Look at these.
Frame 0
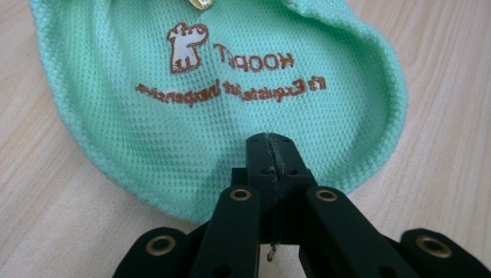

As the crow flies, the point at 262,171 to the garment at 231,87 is 0.039 m.
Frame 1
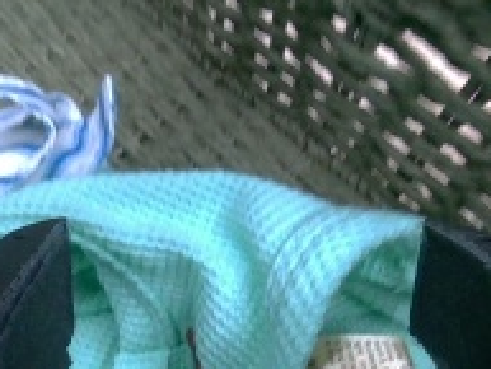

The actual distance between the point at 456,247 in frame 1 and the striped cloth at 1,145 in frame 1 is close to 0.118 m.
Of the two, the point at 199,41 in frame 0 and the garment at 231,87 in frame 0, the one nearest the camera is the garment at 231,87 in frame 0.
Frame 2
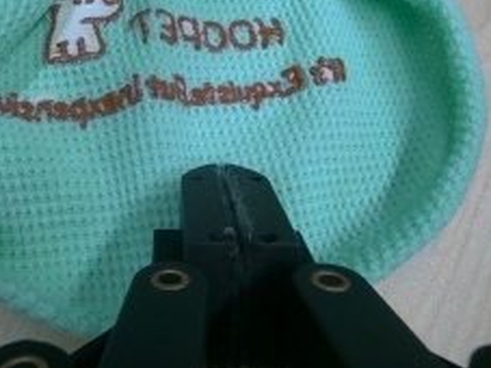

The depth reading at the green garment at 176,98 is 0.119 m.
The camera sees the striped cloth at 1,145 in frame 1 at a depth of 0.149 m.
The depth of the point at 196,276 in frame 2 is 0.070 m.
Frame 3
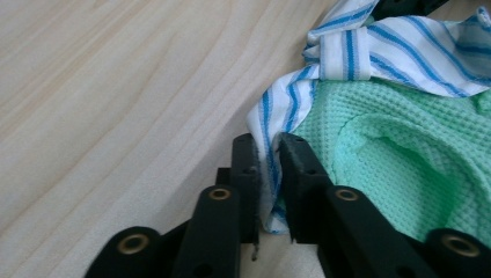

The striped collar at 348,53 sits 0.113 m from the camera.
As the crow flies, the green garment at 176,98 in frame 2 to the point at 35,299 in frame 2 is 0.060 m.
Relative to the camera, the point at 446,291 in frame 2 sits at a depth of 0.127 m.
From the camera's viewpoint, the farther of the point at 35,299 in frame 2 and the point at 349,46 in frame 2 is the point at 349,46 in frame 2.
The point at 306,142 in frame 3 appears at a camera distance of 0.089 m.
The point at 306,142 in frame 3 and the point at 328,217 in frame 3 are 0.031 m apart.
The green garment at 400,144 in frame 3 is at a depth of 0.099 m.
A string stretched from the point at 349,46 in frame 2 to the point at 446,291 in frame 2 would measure 0.070 m.
